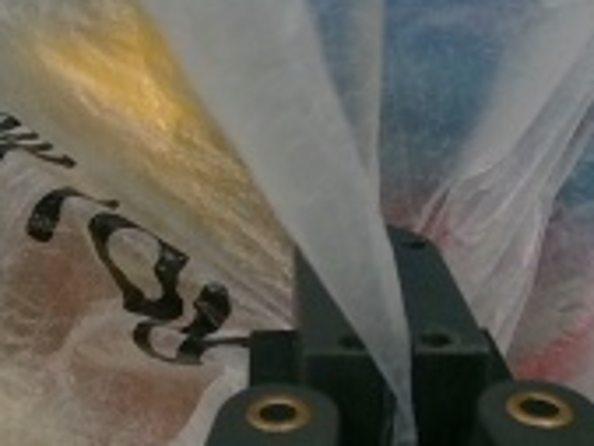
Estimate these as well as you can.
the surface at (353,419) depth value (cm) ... 8.1
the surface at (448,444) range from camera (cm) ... 8.0
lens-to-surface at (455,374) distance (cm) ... 7.9
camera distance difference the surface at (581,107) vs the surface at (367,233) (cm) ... 6.2
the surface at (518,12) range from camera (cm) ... 15.4
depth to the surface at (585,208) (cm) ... 16.9
